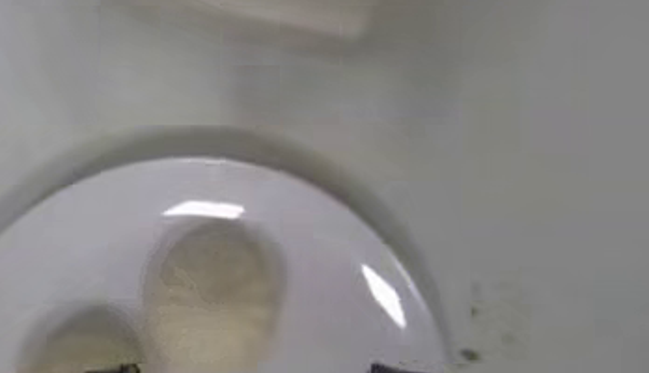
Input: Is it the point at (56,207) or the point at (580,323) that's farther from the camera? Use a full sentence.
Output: Between the point at (56,207) and the point at (580,323), the one lying at greater depth is the point at (580,323).
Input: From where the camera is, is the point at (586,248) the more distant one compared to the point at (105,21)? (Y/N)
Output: Y.
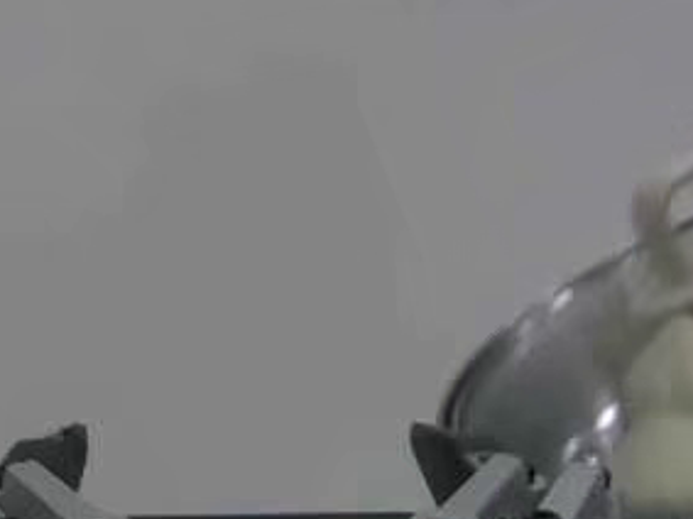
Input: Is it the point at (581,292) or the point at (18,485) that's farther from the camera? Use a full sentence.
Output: Between the point at (581,292) and the point at (18,485), the one lying at greater depth is the point at (581,292).
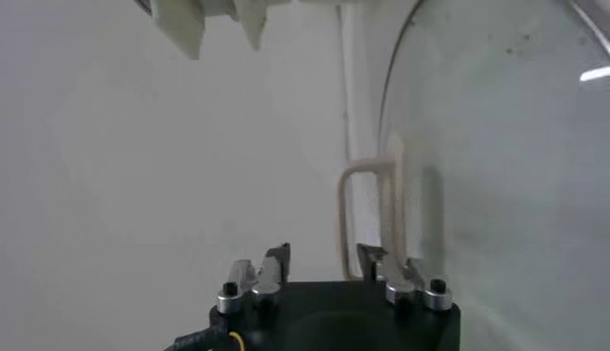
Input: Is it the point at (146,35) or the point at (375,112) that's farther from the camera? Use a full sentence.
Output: Between the point at (146,35) and the point at (375,112), the one lying at greater depth is the point at (146,35).
